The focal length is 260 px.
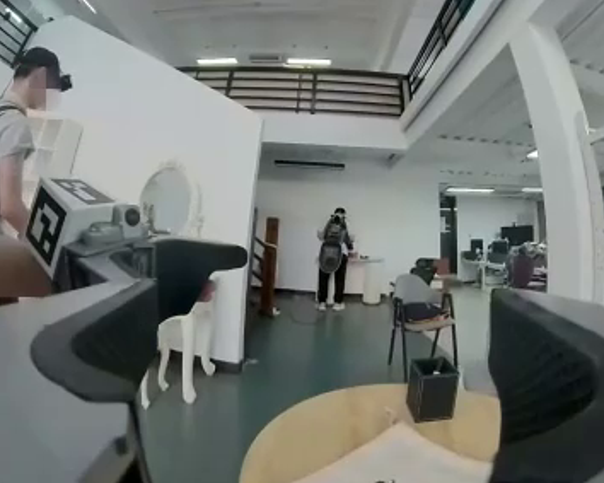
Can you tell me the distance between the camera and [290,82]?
343.4 centimetres

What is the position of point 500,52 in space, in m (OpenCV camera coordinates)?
(1.363, -1.178, 1.137)

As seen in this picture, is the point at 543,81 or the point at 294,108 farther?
the point at 294,108

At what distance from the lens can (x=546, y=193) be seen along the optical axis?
1.03m

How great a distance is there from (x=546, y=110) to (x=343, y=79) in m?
3.17

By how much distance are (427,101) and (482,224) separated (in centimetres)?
463.9

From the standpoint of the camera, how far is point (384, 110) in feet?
11.12

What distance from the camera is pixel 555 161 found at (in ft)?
3.07

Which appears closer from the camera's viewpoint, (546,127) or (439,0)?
(546,127)

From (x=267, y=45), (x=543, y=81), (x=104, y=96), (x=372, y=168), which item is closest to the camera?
(x=543, y=81)

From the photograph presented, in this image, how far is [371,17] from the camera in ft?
13.75

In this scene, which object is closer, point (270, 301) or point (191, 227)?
point (191, 227)

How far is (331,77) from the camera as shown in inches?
133.71

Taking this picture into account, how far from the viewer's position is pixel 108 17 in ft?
10.84

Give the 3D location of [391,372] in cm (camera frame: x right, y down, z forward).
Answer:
(70.4, 110.5, 207.1)

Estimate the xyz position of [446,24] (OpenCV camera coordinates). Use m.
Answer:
(1.635, -2.300, 1.941)

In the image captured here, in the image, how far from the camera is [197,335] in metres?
1.91

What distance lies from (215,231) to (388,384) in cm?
160.9

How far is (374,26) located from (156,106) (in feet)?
17.70

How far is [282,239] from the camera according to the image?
4549 millimetres

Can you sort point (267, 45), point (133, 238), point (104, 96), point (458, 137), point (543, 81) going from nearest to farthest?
point (133, 238), point (543, 81), point (104, 96), point (458, 137), point (267, 45)

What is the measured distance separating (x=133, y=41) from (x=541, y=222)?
11.36 metres

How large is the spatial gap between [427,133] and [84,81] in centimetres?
394.7
